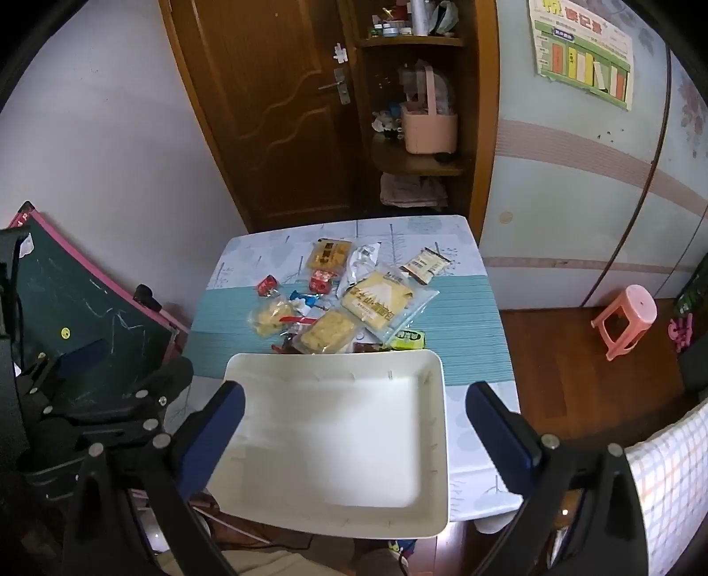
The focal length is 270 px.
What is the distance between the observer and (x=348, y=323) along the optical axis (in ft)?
1.478

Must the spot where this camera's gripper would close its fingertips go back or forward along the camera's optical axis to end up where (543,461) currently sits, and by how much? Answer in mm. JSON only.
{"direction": "back", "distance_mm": 72}

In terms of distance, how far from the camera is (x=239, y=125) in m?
1.117

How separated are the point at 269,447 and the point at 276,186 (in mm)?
1461

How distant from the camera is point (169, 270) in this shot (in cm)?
104.0

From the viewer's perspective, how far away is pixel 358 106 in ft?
3.365

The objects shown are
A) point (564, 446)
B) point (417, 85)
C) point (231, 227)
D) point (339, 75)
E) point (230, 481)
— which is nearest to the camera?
point (564, 446)

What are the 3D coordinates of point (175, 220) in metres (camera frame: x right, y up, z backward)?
(-0.865, 0.406, -1.049)

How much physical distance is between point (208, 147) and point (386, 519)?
1.735 m

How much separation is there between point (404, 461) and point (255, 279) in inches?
19.69

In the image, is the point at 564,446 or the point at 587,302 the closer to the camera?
the point at 564,446

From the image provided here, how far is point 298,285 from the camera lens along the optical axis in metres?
0.578

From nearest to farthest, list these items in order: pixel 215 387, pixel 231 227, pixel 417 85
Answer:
1. pixel 215 387
2. pixel 417 85
3. pixel 231 227

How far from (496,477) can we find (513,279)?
0.939 metres

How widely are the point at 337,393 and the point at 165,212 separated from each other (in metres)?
1.164

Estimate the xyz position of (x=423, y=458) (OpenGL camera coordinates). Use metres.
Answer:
(0.098, -0.220, -0.336)

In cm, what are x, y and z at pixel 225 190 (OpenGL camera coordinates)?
(-79.3, 70.1, -140.8)

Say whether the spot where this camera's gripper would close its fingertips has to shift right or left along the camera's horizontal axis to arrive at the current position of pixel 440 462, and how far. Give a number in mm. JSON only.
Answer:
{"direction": "right", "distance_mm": 105}

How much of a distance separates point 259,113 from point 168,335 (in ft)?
3.750

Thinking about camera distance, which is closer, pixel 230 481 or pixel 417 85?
pixel 230 481

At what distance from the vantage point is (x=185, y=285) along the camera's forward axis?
3.795 feet

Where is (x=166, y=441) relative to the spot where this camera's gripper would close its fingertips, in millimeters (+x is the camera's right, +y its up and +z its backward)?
(-61, -7, 67)

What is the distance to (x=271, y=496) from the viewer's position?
328 millimetres

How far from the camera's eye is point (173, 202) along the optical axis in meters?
1.014

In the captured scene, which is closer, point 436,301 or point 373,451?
point 373,451

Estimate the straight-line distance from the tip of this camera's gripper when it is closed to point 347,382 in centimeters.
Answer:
31.1

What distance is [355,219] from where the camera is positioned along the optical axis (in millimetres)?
1621
